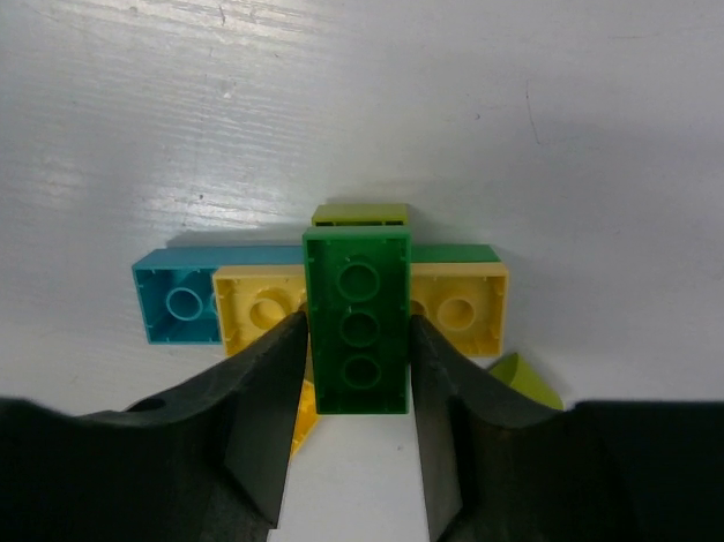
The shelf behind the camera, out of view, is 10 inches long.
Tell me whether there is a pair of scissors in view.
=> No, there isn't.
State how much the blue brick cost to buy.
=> Can't tell from the photo.
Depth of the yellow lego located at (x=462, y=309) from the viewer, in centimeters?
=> 16.2
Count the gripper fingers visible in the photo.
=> Two.
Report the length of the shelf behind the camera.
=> The shelf behind the camera is 10 inches long.
